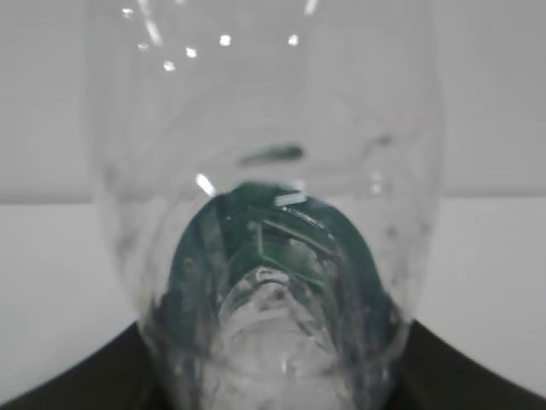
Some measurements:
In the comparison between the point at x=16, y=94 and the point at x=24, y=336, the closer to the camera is the point at x=24, y=336.
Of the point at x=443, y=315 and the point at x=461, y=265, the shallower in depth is the point at x=443, y=315.
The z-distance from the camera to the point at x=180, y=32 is 364 millimetres.
